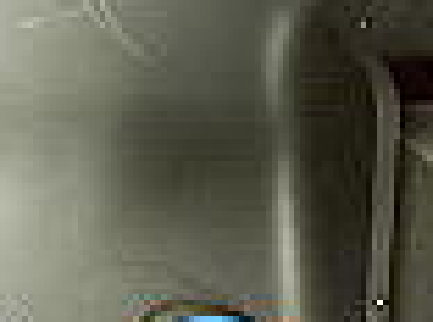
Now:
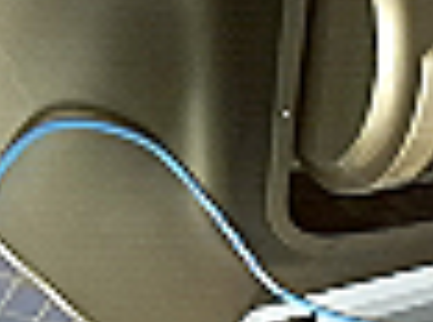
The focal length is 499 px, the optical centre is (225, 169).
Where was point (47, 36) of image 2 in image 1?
[162, 245]
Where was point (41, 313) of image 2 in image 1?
out of view
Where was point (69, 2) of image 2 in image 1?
[181, 215]
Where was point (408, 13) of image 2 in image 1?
out of view
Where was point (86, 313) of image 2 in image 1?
out of view
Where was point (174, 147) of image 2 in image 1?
out of view
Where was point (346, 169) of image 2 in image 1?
out of view
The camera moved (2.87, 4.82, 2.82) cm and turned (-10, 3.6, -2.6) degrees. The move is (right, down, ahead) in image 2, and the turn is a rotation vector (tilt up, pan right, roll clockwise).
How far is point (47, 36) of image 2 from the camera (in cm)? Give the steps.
In image 1: (162, 245)
Lens distortion: small
Corrected for the turn = (162, 245) rotated by (10, -3.6, 2.6) degrees = (129, 154)
Disparity in y = 154 - 36 = 118 px
Pixels from centre = 154 - 169 = -15 px
Depth = (focal length * move down - pixels from centre * move ahead) / disparity = (499 * 4.82 - (-15) * 2.82) / 118 = (2405.18 - (-42.3)) / 118 = 2447.48 / 118 = 20.7 cm
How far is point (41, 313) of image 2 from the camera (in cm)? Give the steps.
In image 1: out of view, so can't triangulate
Depth by eye: about 65.5 cm
